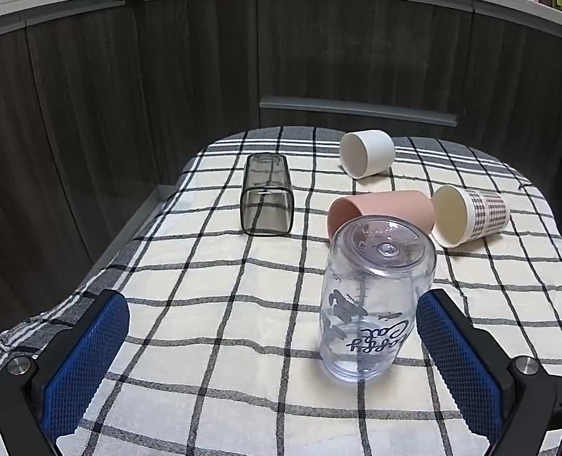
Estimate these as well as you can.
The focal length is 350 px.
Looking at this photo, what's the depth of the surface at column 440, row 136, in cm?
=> Around 92.0 centimetres
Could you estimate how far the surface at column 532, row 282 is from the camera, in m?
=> Around 0.321 metres
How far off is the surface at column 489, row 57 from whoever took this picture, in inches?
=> Around 29.2 inches
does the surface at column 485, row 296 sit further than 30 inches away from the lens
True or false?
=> False
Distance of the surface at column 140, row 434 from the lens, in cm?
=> Around 19.6 centimetres
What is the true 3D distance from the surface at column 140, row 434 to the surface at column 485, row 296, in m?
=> Around 0.335 metres
